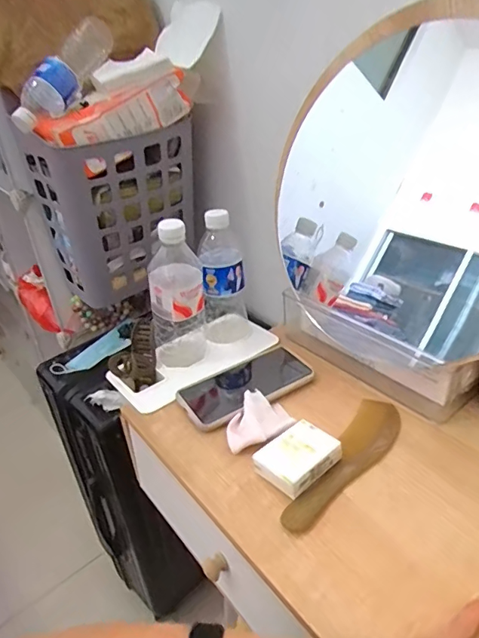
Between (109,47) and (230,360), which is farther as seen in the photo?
(109,47)

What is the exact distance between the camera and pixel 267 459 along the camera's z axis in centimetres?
47.4

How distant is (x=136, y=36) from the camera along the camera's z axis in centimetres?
82.8

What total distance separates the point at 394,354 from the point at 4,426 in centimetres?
156.8

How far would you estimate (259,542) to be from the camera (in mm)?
427

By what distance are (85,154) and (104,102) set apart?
0.082 metres

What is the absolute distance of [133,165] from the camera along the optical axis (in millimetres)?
767

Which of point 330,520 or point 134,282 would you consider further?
point 134,282

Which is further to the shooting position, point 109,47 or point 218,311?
point 109,47

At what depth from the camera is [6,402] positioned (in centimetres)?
169.8

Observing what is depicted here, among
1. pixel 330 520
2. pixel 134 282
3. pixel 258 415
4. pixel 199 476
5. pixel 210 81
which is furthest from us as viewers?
pixel 134 282

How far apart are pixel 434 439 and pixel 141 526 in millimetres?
638

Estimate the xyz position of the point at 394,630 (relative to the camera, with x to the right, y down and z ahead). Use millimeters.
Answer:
(115, 231, 357)

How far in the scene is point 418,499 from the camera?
455mm

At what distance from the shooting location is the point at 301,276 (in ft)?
2.427

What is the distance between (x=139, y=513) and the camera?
92.0cm

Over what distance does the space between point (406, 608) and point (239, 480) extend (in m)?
0.183

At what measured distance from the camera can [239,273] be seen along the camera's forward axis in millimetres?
651

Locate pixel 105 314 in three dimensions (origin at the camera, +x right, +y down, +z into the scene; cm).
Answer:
(-28.2, -0.9, 98.9)

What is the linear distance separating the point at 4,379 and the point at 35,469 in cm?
35.9

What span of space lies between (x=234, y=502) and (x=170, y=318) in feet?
0.781

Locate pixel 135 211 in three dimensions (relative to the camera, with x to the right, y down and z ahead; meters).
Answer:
(-0.181, -0.187, 0.815)

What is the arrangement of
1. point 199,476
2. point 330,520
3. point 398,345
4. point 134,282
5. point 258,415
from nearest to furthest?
point 330,520 → point 199,476 → point 258,415 → point 398,345 → point 134,282
